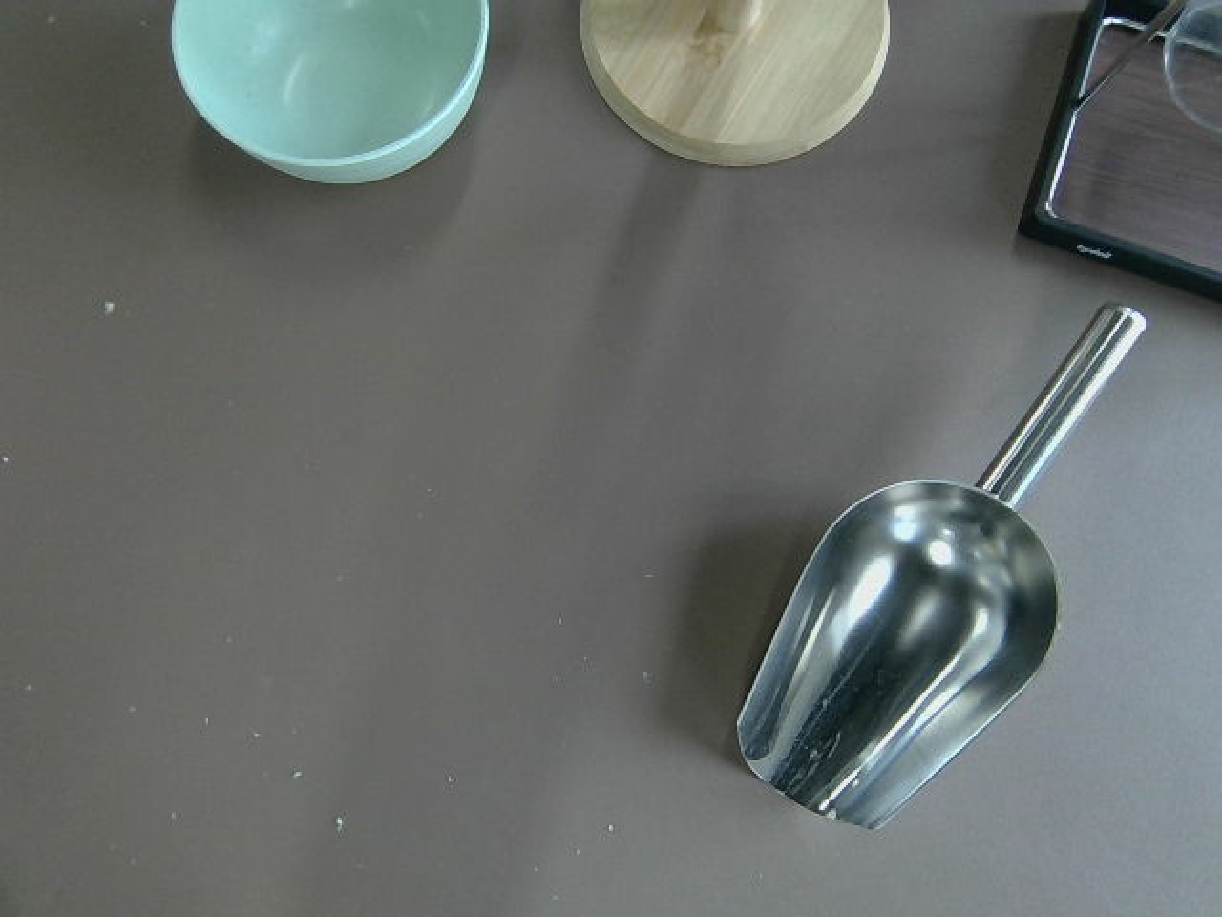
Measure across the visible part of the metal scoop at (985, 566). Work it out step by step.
Real span ≈ 8.5 cm
Opposite edges: (857, 502), (1057, 602)
Span in pixels = √((1057 - 857)² + (602 - 502)²) = 224 px
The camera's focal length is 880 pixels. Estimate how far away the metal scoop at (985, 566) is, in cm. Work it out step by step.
Depth = focal length · real span / span in pixels = 880 · 8.5 / 224 = 33.4 cm
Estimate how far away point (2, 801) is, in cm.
37.1
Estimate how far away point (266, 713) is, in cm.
37.8
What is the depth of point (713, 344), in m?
0.41
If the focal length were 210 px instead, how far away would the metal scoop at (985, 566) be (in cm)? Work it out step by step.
Depth = focal length · real span / span in pixels = 210 · 8.5 / 224 = 8.0 cm
